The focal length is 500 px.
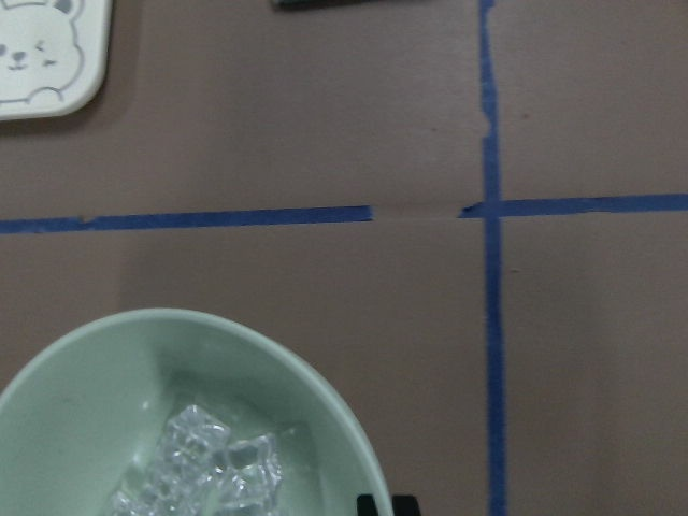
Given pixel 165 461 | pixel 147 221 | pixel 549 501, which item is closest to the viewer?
pixel 165 461

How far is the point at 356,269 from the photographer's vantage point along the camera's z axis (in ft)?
1.004

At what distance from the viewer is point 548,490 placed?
0.898ft

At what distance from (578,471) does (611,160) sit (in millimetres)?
179

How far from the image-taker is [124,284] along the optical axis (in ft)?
1.064

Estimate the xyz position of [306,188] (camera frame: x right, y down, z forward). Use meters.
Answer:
(-0.025, -0.043, 0.317)

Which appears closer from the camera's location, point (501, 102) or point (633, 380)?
point (633, 380)

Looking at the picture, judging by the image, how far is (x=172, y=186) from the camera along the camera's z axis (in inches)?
12.98

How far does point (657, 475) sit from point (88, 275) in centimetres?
36.0

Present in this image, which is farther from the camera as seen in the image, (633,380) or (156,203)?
(156,203)

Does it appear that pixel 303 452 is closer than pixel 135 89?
Yes

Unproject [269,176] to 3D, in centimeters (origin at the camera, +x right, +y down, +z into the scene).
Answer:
(-4.9, -5.2, 32.2)

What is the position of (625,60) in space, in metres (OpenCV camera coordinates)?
(0.170, -0.119, 0.300)

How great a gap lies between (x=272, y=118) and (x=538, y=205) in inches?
6.94

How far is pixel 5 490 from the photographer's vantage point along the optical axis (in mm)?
188

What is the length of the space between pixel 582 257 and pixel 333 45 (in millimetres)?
206

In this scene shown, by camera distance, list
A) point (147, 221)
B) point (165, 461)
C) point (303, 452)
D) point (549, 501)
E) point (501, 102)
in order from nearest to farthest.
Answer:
point (165, 461) → point (303, 452) → point (549, 501) → point (501, 102) → point (147, 221)

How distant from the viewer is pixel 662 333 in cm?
27.7

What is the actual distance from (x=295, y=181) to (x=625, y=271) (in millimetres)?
204

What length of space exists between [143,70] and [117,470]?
0.261 metres

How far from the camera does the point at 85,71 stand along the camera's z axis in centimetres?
34.8

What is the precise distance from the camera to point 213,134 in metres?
0.331

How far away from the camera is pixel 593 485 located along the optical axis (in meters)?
0.271
